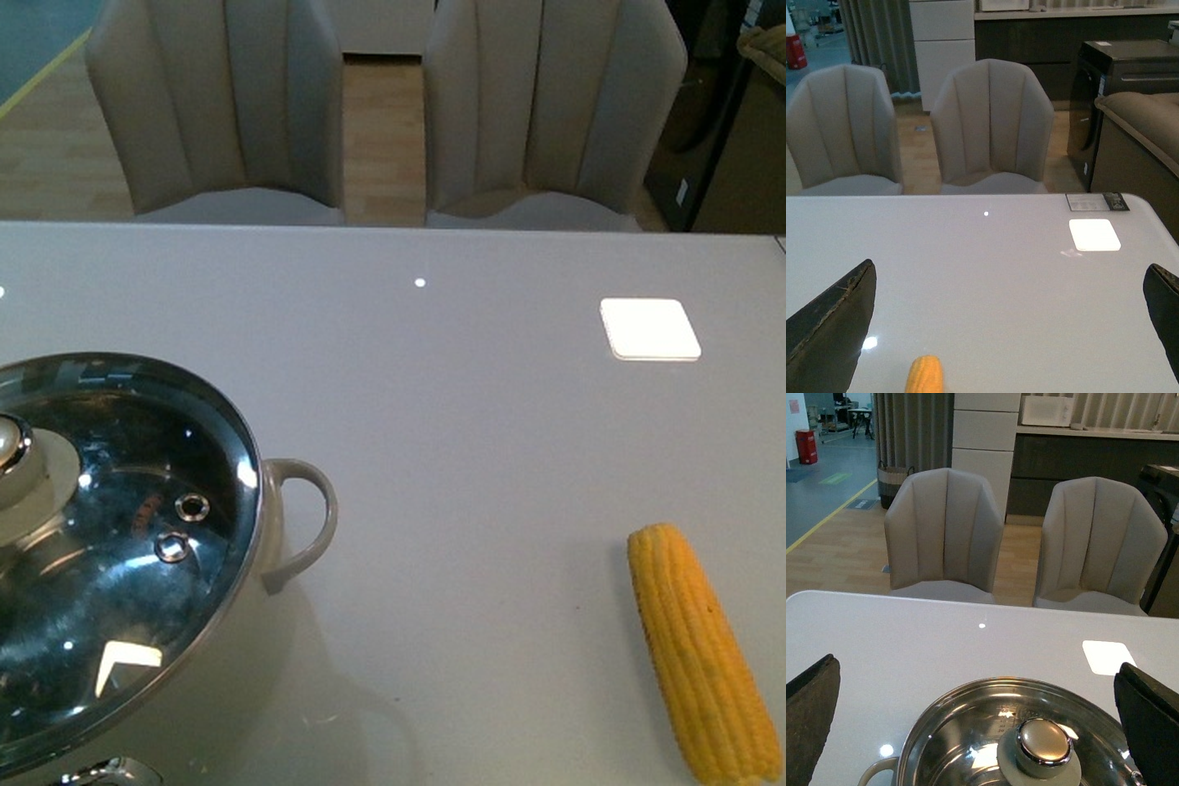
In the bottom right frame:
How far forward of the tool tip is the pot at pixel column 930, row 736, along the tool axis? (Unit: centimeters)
roughly 14.5 centimeters
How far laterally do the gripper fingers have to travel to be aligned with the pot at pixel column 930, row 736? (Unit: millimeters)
left: 24 millimeters
